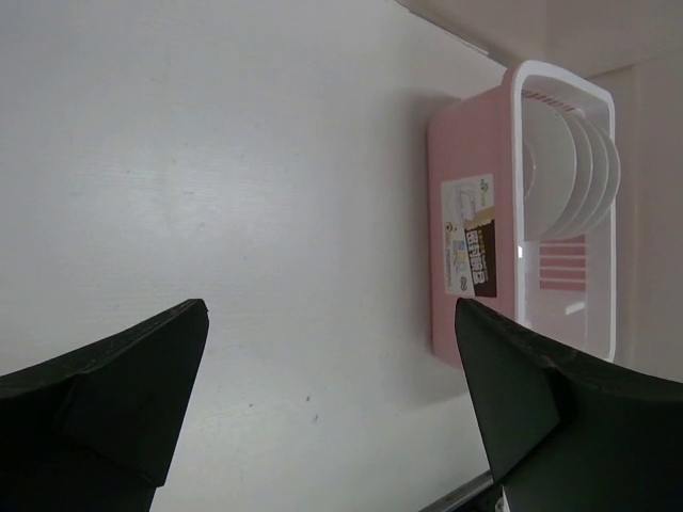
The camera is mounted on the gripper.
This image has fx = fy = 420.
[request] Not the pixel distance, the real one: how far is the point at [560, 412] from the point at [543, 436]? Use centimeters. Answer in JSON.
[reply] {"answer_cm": 1.0}
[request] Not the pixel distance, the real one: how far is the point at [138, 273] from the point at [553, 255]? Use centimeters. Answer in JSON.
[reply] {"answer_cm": 64.9}
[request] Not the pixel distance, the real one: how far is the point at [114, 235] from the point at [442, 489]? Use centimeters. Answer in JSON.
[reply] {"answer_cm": 57.8}
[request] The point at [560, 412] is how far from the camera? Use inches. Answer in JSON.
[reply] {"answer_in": 3.0}
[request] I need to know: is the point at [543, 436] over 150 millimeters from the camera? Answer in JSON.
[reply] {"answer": false}
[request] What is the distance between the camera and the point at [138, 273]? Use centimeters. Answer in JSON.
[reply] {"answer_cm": 34.6}
